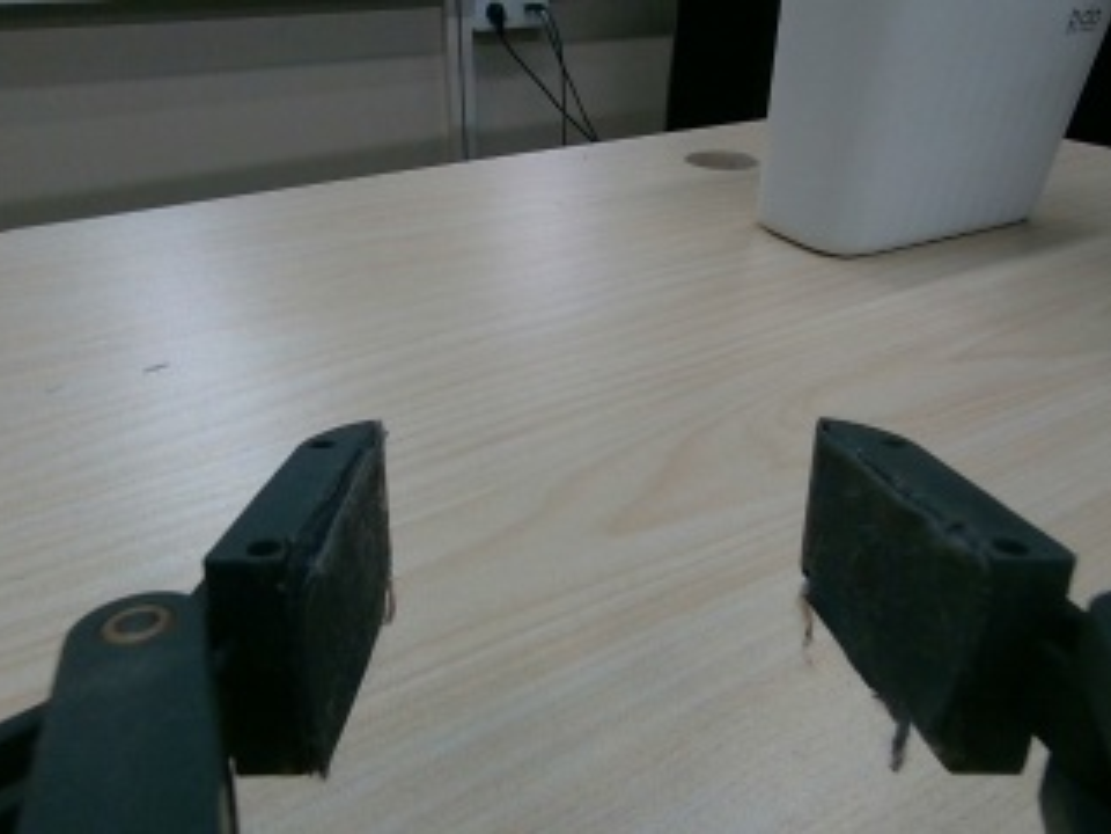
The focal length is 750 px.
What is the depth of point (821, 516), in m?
0.097
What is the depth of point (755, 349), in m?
0.275
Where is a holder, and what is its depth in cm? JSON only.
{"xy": [921, 112], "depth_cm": 31.1}
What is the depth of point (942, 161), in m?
0.330
